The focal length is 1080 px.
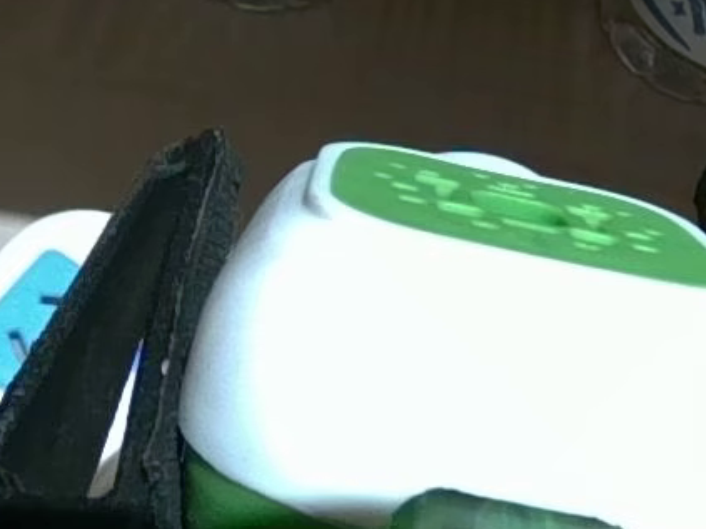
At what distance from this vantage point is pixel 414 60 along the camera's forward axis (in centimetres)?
34.6

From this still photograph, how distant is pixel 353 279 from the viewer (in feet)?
0.251

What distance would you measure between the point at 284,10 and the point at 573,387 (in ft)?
0.950

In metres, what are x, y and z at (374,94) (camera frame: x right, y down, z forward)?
(0.007, -0.053, 0.336)

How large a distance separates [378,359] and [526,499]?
0.013m

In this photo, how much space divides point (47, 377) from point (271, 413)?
0.79 inches

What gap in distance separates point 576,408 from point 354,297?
17 mm

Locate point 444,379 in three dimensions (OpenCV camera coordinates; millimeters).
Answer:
(6, 8, 73)

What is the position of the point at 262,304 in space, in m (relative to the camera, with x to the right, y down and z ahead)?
(-0.006, 0.003, 0.077)

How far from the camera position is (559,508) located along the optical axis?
0.071 meters

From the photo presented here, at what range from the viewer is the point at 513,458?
0.234ft

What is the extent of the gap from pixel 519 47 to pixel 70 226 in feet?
0.533

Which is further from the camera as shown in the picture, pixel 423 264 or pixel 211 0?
pixel 211 0

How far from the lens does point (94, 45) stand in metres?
0.326

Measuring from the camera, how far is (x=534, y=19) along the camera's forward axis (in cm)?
36.6

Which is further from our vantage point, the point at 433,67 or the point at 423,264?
the point at 433,67

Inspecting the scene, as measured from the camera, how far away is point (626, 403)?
73 mm

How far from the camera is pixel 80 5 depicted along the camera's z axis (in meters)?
0.332

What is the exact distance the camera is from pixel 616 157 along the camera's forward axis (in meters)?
0.341
